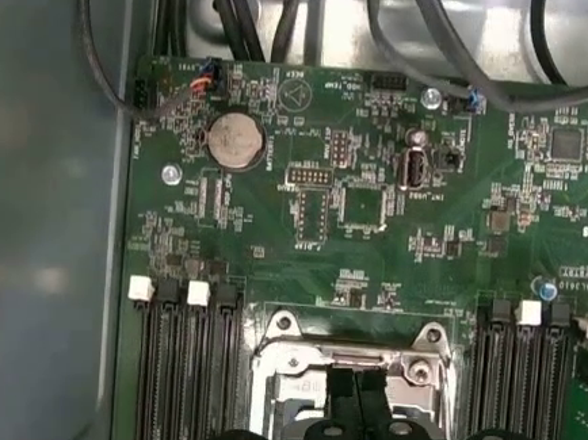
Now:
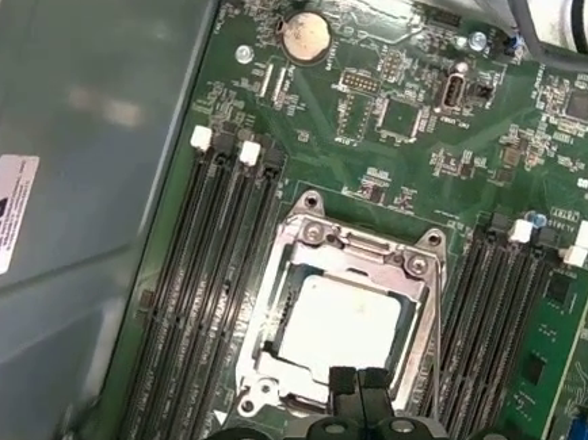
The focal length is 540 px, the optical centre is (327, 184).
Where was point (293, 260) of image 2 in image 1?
[278, 397]
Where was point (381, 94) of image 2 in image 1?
[335, 183]
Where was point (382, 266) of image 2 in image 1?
hidden
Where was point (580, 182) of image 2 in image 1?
[586, 231]
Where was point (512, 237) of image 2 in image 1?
[521, 322]
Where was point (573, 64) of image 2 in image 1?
[546, 102]
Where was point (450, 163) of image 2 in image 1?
[432, 243]
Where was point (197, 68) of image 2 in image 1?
[123, 202]
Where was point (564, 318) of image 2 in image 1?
out of view
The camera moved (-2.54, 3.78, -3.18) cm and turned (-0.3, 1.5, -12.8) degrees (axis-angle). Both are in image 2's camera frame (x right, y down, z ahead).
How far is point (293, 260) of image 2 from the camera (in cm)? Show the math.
Match in image 1: (278, 397)
Lens distortion: small
With the camera's turn undone = (278, 397) rotated by (0.3, -1.5, 12.8) degrees = (218, 377)
Shift in y = 377 − 260 = 117 px
Pixels from centre = 377 − 184 = 193 px
Depth = (focal length × move down − pixels from centre × move ahead) / shift = (540 × 3.78 − 193 × (-3.18)) / 117 = (2041.2 − (-613.74)) / 117 = 2654.94 / 117 = 22.7 cm
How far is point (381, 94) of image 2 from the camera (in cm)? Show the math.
Match in image 1: (335, 183)
Lens distortion: small
With the camera's turn undone = (335, 183) rotated by (0.3, -1.5, 12.8) degrees = (321, 180)
Shift in y = 180 − 94 = 86 px
Pixels from centre = 180 − 184 = -4 px
Depth = (focal length × move down − pixels from centre × move ahead) / shift = (540 × 3.78 − (-4) × (-3.18)) / 86 = (2041.2 − 12.72) / 86 = 2028.48 / 86 = 23.6 cm
